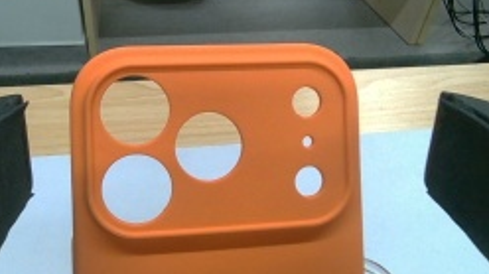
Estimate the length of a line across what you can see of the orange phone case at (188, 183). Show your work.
Actual size ~ 7.4 cm
Endpoints: (72, 185), (360, 181)
Size in pixels = sqrt((360 - 72)**2 + (185 - 181)**2) = 288 px
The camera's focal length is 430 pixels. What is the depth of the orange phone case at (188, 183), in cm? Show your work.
Depth = focal length * actual size / size in pixels = 430 * 7.4 / 288 = 11.0 cm
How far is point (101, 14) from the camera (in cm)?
175.0
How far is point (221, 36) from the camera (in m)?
1.622
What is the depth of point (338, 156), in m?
0.110
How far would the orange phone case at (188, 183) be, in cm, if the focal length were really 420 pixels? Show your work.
Depth = focal length * actual size / size in pixels = 420 * 7.4 / 288 = 10.8 cm
